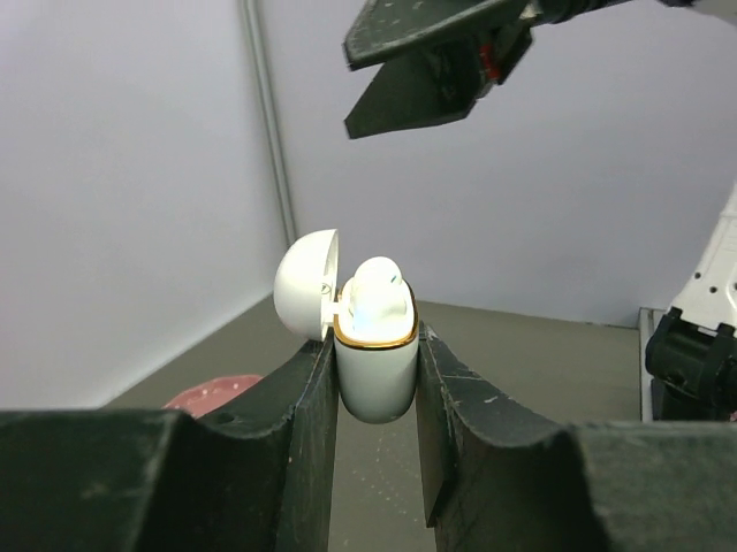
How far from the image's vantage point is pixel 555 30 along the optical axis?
0.663 meters

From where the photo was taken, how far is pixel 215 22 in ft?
2.660

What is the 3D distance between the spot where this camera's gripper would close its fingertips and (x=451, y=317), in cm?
68.0

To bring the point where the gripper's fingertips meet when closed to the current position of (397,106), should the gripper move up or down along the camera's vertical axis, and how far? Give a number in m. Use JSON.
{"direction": "up", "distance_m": 0.129}

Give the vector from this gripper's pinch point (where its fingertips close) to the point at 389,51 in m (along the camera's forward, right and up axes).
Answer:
(0.041, 0.006, 0.115)

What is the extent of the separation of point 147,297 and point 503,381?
1.928 ft

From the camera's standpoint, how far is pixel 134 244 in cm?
72.0

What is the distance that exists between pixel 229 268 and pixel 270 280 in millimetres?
128

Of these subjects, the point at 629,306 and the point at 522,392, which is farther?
the point at 629,306

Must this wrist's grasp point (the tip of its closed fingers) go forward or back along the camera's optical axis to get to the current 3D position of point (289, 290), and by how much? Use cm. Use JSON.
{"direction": "back", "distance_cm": 3.6}

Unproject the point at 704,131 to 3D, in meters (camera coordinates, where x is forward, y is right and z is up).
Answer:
(0.634, 0.470, 0.207)

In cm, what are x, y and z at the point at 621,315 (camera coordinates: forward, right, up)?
(78.7, 43.5, -6.8)

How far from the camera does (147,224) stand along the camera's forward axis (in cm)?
73.9

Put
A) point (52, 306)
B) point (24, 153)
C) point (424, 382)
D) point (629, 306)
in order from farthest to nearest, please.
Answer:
point (629, 306) > point (52, 306) > point (24, 153) > point (424, 382)

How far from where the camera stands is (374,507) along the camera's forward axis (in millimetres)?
465

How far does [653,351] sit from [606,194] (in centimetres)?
34.5

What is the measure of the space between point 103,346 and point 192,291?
0.184 metres

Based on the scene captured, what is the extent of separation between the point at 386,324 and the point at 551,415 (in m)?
0.529

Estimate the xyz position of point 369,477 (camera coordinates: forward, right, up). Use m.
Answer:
(0.502, -0.006, -0.226)

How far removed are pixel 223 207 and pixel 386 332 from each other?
0.839 m

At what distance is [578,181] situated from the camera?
28.82 inches

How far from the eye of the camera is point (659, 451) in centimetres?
3.2

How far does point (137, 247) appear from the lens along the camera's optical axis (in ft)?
2.384

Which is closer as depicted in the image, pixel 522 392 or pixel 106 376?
pixel 522 392

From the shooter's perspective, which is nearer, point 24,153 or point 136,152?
point 24,153

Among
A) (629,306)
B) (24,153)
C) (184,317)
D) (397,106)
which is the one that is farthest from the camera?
(184,317)

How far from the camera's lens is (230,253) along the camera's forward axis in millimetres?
908
